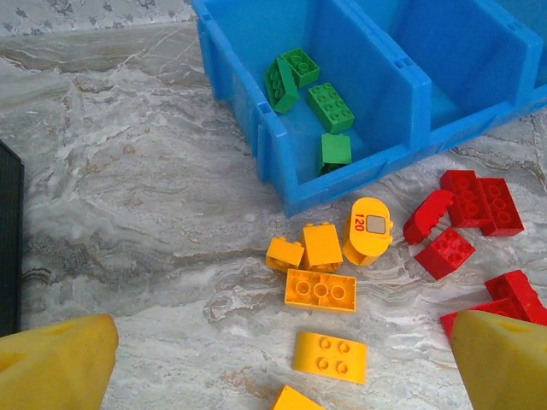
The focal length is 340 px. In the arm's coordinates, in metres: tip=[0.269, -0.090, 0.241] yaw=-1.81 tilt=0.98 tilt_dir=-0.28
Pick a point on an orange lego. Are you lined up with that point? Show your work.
Orange lego: at (316, 290)
Where the gripper would land if lowered vertically: (265, 378)
Error right in the image ≈ 0.046 m
Error up in the image ≈ 0.073 m
Image right, in the arm's axes = (cos(yaw), sin(yaw)) = (cos(-1.81), sin(-1.81)) = (-0.237, -0.972)
Image up, in the arm's axes = (-sin(yaw), cos(yaw)) = (0.972, -0.237)
Move = error right · image right + error up · image up = 0.046 · (-0.237, -0.972) + 0.073 · (0.972, -0.237) = (0.060, -0.062) m
Goal = tip + move = (0.269, -0.090) + (0.060, -0.062) = (0.329, -0.152) m
Distance to move = √(0.060² + (-0.062)²) = 0.086 m
Lined up (within 0.02 m)? 0.086 ≥ 0.02, so no
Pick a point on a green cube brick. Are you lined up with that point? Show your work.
Green cube brick: at (282, 89)
Where the gripper would land if lowered vertically: (265, 378)
Error right in the image ≈ 0.012 m
Error up in the image ≈ 0.312 m
Image right, in the arm's axes = (cos(yaw), sin(yaw)) = (cos(-1.81), sin(-1.81)) = (-0.237, -0.972)
Image up, in the arm's axes = (-sin(yaw), cos(yaw)) = (0.972, -0.237)
Move = error right · image right + error up · image up = 0.012 · (-0.237, -0.972) + 0.312 · (0.972, -0.237) = (0.300, -0.086) m
Goal = tip + move = (0.269, -0.090) + (0.300, -0.086) = (0.569, -0.176) m
Distance to move = √(0.300² + (-0.086)²) = 0.312 m
Lined up (within 0.02 m)? 0.312 ≥ 0.02, so no
